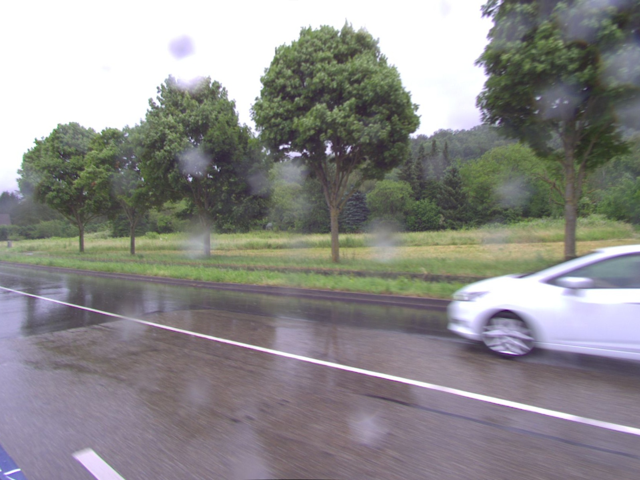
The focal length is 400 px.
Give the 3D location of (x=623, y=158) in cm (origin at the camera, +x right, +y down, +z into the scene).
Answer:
(1006, -264, 1389)

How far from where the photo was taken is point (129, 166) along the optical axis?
31.7 meters

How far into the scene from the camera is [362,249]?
32505mm

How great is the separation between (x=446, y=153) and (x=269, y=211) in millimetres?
55443

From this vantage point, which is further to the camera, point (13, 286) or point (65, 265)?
point (65, 265)

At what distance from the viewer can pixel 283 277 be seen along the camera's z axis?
13.7 m

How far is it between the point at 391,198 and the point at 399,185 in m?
3.40

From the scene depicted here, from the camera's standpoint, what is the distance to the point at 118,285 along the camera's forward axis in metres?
17.9

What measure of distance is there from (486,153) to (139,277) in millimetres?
64189

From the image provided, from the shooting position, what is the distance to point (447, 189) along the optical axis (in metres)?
65.8

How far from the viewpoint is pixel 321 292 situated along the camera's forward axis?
37.8ft

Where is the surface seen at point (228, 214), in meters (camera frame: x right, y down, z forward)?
(-5.54, -1.50, 23.89)

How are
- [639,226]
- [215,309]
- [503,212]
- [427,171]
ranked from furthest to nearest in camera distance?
[427,171]
[503,212]
[639,226]
[215,309]

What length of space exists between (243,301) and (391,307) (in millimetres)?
5468

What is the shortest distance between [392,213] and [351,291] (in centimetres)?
5987

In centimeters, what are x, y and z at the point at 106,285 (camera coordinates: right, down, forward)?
(-1042, 217, 1887)

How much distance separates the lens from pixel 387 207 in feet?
229

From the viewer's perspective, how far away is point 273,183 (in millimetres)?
24097

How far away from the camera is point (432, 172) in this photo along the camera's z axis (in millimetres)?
68711

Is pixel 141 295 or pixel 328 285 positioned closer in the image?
pixel 328 285

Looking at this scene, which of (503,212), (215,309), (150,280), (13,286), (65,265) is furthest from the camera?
(503,212)

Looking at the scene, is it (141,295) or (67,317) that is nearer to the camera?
(141,295)

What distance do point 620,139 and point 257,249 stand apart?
2951 centimetres
